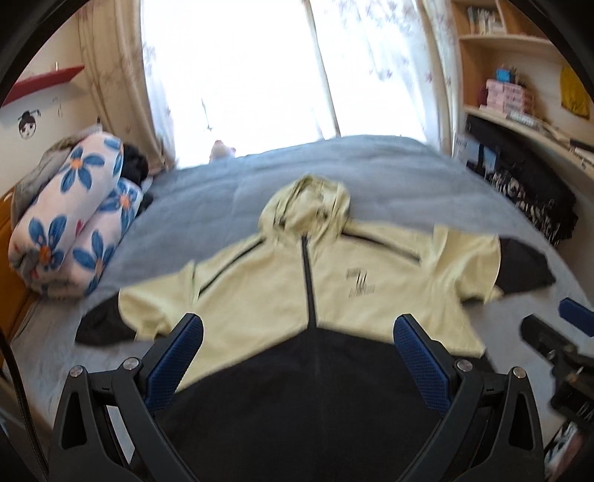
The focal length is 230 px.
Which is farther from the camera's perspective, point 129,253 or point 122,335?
point 129,253

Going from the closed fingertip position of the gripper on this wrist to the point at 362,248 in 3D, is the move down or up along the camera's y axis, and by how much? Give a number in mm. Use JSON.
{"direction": "up", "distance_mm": 44}

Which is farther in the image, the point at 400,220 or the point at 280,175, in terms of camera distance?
the point at 280,175

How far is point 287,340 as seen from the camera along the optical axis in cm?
35.7

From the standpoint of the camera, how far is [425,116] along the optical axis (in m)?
1.061

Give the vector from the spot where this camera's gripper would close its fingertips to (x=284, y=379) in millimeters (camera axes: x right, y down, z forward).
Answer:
(-15, 151, 170)

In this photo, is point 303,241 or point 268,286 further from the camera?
point 303,241

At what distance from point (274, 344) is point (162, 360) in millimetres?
307

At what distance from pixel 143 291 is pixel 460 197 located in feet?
3.268

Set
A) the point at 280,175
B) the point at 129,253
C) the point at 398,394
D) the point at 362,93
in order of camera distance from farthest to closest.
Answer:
the point at 362,93, the point at 280,175, the point at 129,253, the point at 398,394

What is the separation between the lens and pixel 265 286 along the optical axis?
46.2 cm

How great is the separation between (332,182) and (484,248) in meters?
0.524

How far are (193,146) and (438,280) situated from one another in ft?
4.941

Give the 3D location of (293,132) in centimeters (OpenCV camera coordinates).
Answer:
(-0.8, -73.0, 125.7)

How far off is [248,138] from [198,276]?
3.629 feet

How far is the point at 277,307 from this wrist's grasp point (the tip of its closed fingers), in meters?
0.297

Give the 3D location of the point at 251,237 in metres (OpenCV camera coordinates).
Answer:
(-0.116, -0.040, 0.603)

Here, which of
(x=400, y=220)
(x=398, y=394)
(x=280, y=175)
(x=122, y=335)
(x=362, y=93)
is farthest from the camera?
(x=362, y=93)

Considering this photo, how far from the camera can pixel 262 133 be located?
50.36 inches

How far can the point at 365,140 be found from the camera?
1.078m

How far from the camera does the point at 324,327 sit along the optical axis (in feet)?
1.207

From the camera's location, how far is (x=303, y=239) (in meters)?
0.559

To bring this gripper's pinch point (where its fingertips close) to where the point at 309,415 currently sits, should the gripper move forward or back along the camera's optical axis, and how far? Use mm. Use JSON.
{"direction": "forward", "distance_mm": 121}

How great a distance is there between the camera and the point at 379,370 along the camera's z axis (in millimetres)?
285

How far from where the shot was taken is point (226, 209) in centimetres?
75.4

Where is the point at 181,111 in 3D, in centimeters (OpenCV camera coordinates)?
(-71.1, -88.8, 110.9)

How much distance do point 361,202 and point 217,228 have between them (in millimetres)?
441
